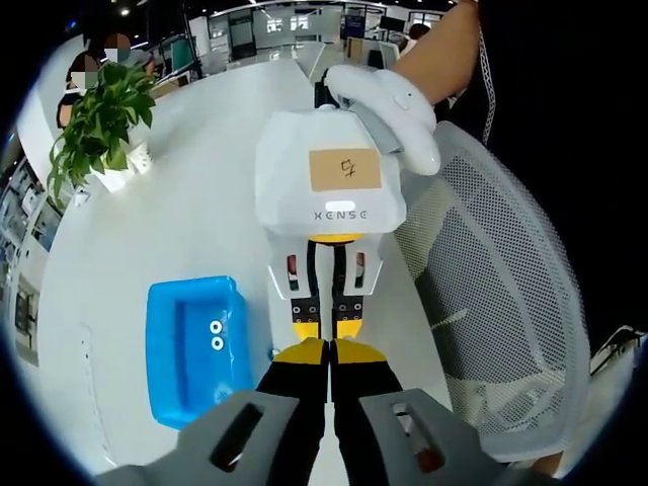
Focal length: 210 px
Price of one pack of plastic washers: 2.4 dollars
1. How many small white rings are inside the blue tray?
Two white rings
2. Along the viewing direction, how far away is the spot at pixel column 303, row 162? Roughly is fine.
I'd estimate 7cm.
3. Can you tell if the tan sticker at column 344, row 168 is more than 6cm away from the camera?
yep
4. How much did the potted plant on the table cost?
Can't tell from the photo
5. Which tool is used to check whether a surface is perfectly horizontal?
A spirit level
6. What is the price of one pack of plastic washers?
One pack of plastic washers costs 2.4 dollars.
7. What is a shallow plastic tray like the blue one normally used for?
It is normally used to hold and sort small items.
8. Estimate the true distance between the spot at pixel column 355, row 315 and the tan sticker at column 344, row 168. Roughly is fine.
I get 12cm.
